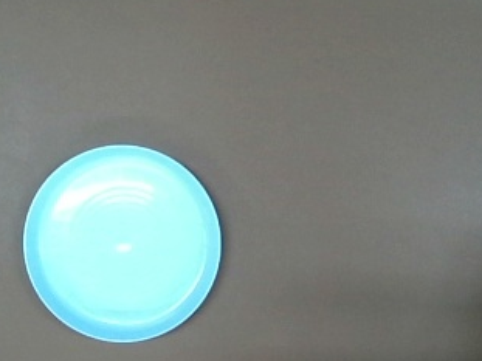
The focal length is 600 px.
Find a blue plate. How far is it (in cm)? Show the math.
Pixel: (123, 233)
Edges: (24, 244), (220, 244)
Size in the image = 220 - 24 = 196 px
Physical size ≈ 18.7 cm
Depth = focal length × physical size / size in the image = 600 × 18.7 / 196 = 57.2 cm
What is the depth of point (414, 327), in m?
0.59
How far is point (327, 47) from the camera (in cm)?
57.7
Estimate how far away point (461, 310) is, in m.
0.59
